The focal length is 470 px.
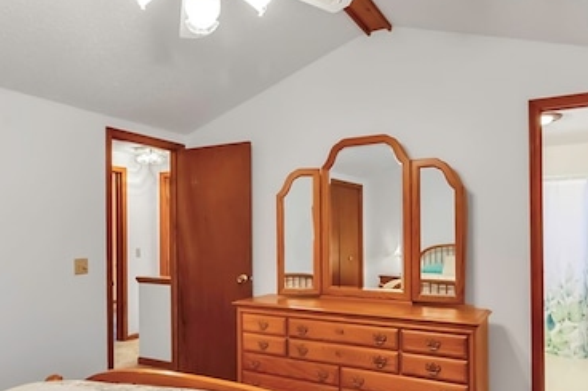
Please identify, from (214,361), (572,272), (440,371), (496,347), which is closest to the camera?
(440,371)

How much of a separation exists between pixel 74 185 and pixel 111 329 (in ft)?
3.49

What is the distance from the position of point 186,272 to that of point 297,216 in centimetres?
115

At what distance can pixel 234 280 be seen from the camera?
366 centimetres

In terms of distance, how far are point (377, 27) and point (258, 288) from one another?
2026 millimetres

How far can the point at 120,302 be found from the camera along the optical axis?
17.0 feet

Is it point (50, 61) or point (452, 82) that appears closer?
point (50, 61)

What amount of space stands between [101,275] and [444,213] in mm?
2346

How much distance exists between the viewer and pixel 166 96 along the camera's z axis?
10.9 ft

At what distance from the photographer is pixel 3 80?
262cm

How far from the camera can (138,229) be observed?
5.64m

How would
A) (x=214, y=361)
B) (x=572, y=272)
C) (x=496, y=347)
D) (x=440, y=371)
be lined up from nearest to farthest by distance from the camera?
(x=440, y=371) → (x=496, y=347) → (x=214, y=361) → (x=572, y=272)

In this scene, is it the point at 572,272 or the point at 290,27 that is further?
the point at 572,272

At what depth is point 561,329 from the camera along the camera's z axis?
15.2 feet

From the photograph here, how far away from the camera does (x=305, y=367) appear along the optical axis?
8.97ft

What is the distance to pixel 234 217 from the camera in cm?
371

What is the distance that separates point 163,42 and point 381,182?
160 centimetres

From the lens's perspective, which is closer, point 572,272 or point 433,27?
point 433,27

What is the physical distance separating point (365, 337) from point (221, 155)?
1915mm

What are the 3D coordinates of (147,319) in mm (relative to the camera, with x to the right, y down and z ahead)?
(-1395, 1191, 4310)

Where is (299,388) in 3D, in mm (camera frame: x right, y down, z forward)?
(32, 1170, 2743)

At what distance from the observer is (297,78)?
11.9ft

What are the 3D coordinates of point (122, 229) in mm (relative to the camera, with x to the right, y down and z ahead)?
(-2017, 402, 5389)
